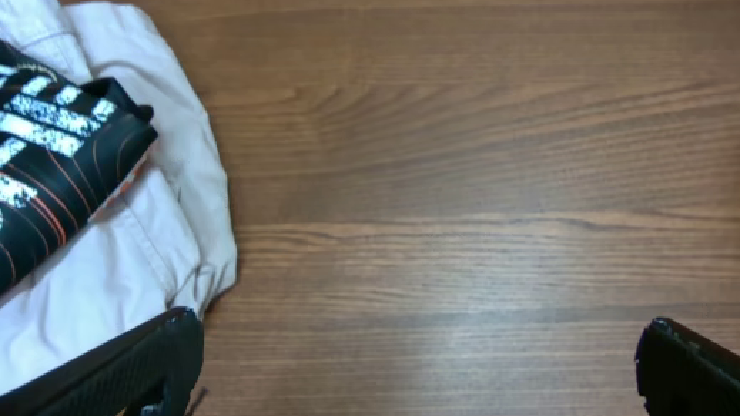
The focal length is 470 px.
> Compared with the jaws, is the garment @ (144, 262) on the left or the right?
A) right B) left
B
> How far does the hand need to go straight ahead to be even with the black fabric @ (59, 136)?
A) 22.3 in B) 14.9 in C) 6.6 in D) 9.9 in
C
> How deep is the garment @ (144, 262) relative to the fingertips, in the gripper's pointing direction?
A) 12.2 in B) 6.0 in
B
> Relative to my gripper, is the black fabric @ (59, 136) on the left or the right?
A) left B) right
A
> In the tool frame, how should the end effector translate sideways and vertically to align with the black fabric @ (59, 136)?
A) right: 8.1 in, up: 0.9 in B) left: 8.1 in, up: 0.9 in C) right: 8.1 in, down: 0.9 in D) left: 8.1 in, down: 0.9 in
D
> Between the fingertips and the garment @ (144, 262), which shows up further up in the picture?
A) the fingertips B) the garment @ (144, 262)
B
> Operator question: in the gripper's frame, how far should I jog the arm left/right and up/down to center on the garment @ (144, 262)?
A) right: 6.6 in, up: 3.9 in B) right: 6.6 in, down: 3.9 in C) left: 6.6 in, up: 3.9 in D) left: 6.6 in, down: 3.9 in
D
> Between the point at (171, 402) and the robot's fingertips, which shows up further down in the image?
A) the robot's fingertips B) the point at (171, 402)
B
